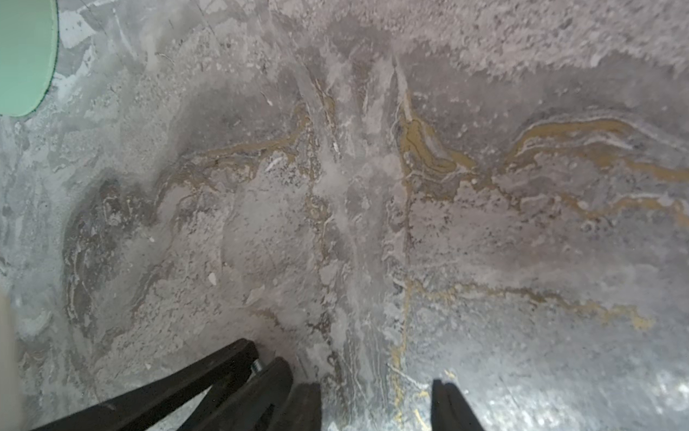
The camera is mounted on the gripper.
The surface at (157, 334) appears at a camera distance of 21.6cm.
The distance between the camera and the surface at (459, 28) comes out to 11.7cm.
Comparing the surface at (10, 83) and the surface at (685, 78), the more distant object is the surface at (10, 83).
The range from the camera to the surface at (157, 287) is 21.2cm.
Along the camera's viewing axis, the surface at (273, 211) is 16.6cm out.
From the lens, the surface at (138, 156) is about 20.6cm away.
